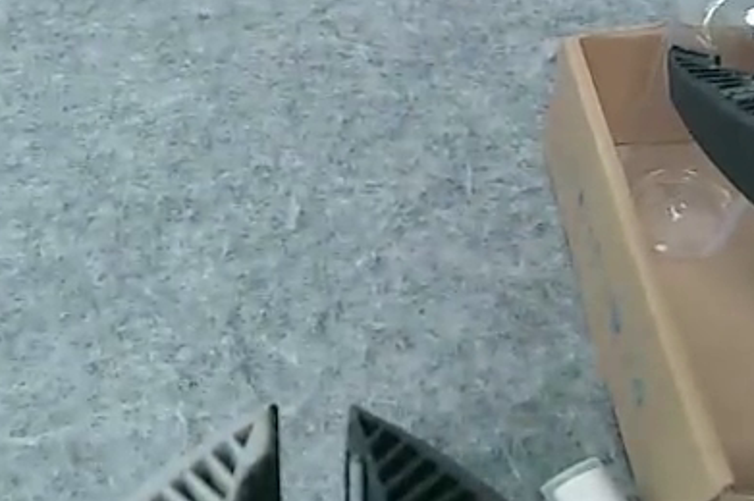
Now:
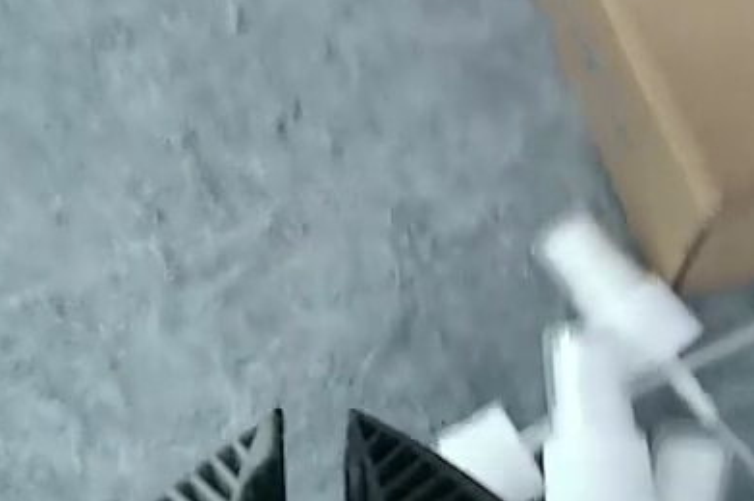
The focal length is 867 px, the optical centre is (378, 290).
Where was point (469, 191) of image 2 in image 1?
[487, 418]
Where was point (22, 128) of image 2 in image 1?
[77, 275]
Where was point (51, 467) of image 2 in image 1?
out of view
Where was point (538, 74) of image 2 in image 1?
[566, 321]
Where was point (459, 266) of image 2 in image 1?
hidden
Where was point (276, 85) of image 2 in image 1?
[323, 283]
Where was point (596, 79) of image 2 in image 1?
[622, 341]
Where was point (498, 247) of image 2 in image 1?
[508, 477]
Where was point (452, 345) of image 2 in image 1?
out of view
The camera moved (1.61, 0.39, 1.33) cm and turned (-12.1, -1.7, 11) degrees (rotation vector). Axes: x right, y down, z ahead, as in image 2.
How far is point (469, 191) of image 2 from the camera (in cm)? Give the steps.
In image 1: (487, 418)
Lens distortion: small
Corrected for the turn = (487, 418) rotated by (12.1, 1.7, -11) degrees = (517, 210)
Shift in x = 517 - 469 = 48 px
Pixels from centre = 517 - 378 = 139 px
Depth = (focal length × move right - pixels from centre × move ahead) / shift = (867 × 1.61 - 139 × 1.33) / 48 = (1395.87 - 184.87) / 48 = 1211 / 48 = 25.2 cm
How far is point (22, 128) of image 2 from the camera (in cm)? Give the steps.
In image 1: (77, 275)
Lens distortion: small
Corrected for the turn = (77, 275) rotated by (12.1, 1.7, -11) degrees = (85, 147)
Shift in x = 85 - 22 = 63 px
Pixels from centre = 85 - 378 = -293 px
Depth = (focal length × move right - pixels from centre × move ahead) / shift = (867 × 1.61 - (-293) × 1.33) / 63 = (1395.87 - (-389.69)) / 63 = 1785.56 / 63 = 28.3 cm
